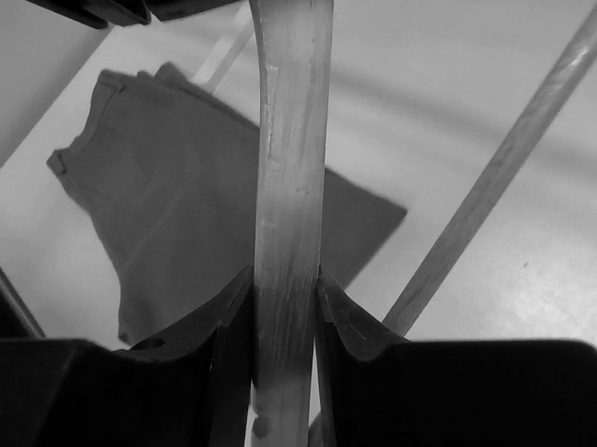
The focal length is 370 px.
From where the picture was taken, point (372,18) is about 47 cm away.
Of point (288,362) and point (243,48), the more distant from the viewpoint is point (243,48).
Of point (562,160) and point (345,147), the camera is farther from point (345,147).
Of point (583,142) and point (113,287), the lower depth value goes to point (583,142).
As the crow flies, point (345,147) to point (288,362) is 33 cm.
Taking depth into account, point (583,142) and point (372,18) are 29 cm apart.
